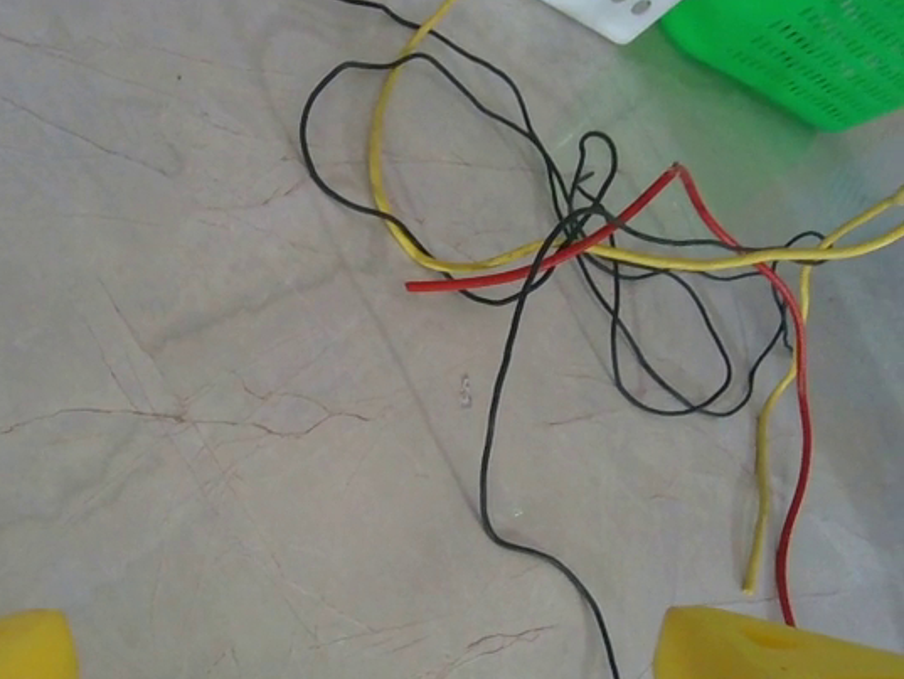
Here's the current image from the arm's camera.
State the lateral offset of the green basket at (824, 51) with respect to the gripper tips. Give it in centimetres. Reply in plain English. The lateral offset of the green basket at (824, 51) from the gripper fingertips is 25.2 centimetres to the right.
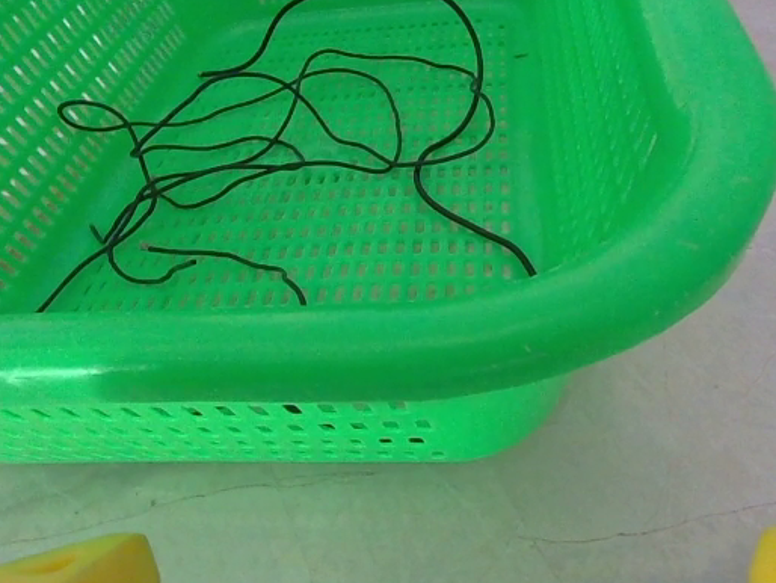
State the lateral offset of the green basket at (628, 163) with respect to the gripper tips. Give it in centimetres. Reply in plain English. The lateral offset of the green basket at (628, 163) from the gripper fingertips is 4.1 centimetres to the right.
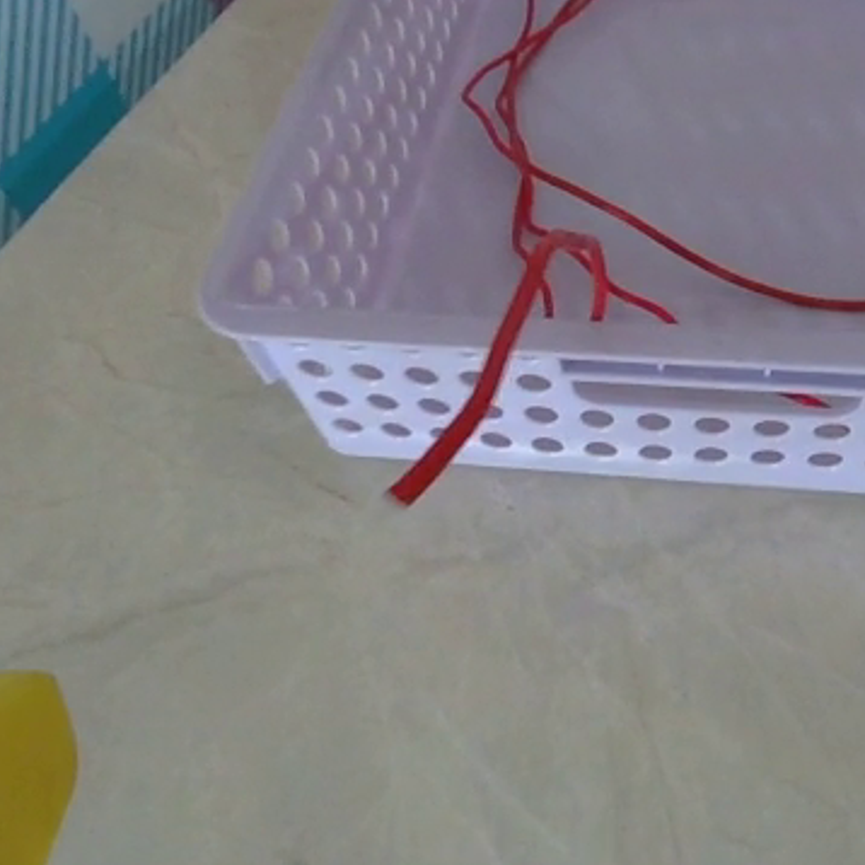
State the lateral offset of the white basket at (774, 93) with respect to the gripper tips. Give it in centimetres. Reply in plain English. The lateral offset of the white basket at (774, 93) from the gripper fingertips is 9.3 centimetres to the right.
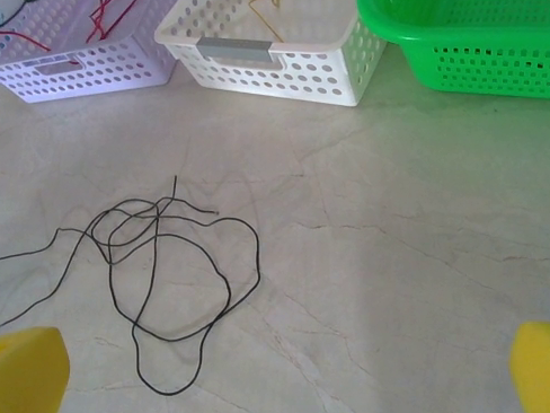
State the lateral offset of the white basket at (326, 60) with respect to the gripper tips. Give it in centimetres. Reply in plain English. The lateral offset of the white basket at (326, 60) from the gripper fingertips is 3.5 centimetres to the right.
